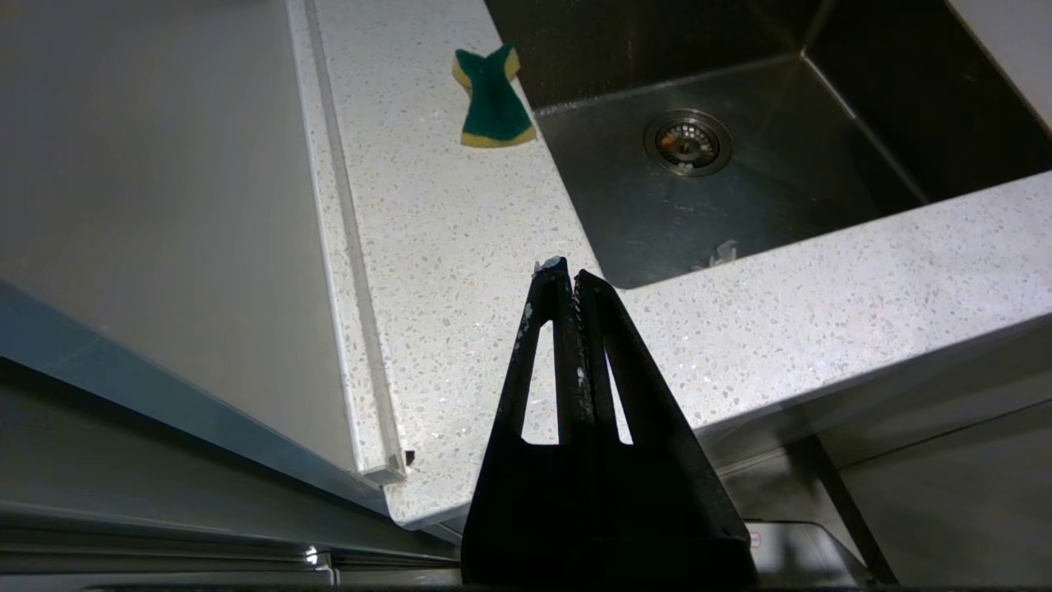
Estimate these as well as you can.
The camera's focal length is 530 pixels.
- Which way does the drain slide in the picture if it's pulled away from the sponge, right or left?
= right
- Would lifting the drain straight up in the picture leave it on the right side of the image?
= yes
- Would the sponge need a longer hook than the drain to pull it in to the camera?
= no
